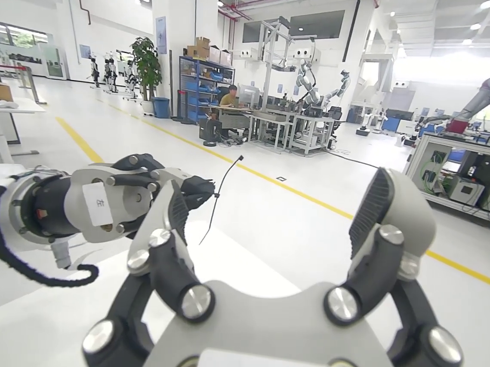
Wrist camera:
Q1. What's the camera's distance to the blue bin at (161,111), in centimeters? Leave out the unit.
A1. 498.3

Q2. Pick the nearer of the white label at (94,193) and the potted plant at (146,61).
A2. white label

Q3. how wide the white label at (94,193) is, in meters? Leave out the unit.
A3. 0.020

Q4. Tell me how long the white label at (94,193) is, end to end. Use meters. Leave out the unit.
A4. 0.039

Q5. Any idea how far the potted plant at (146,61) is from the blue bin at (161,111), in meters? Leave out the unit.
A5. 1.201

